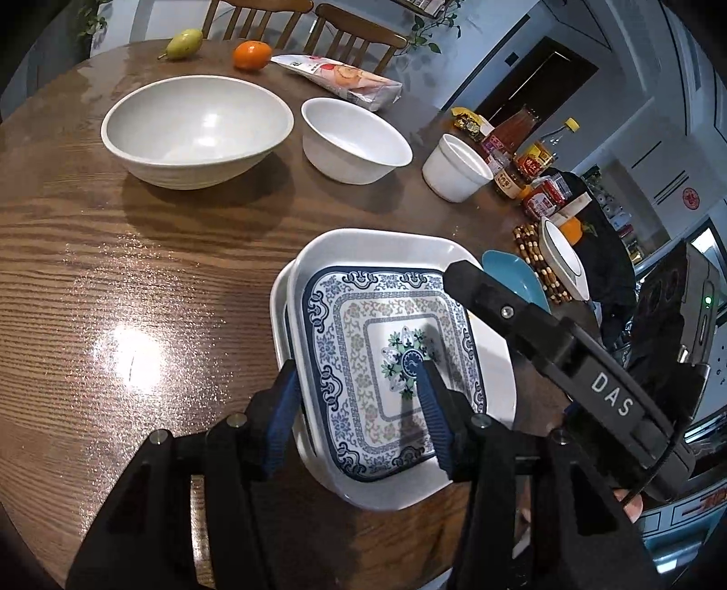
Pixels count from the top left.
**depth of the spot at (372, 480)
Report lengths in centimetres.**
About 12.1 cm.

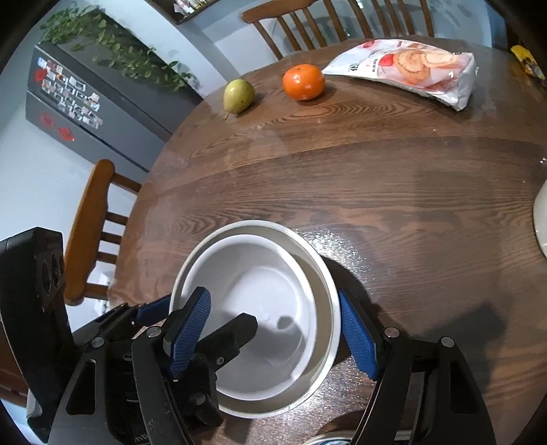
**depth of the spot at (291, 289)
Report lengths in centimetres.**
About 16.0 cm.

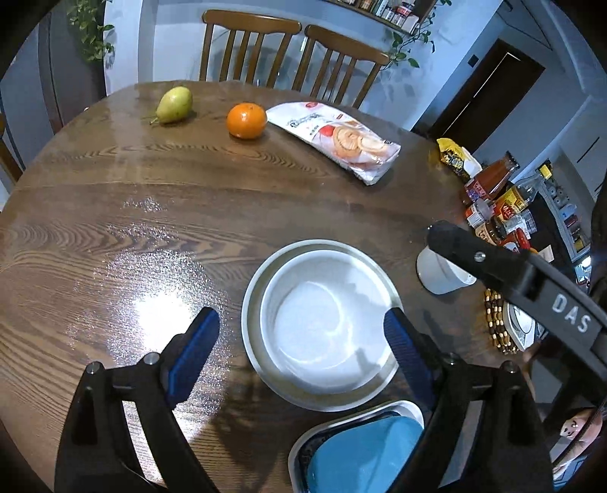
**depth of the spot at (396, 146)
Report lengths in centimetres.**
About 33.5 cm.

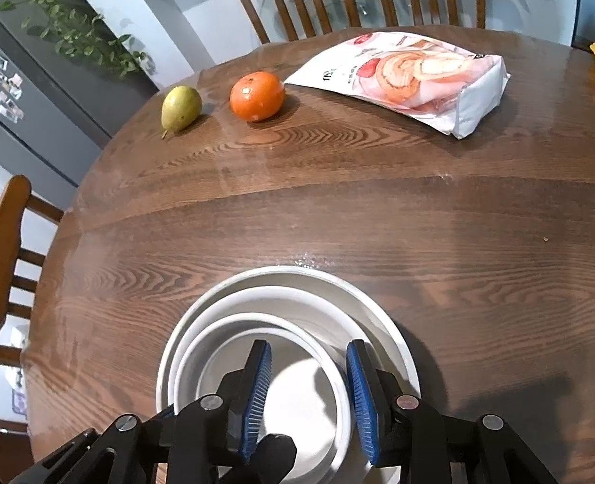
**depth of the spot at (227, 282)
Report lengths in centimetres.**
About 15.1 cm.

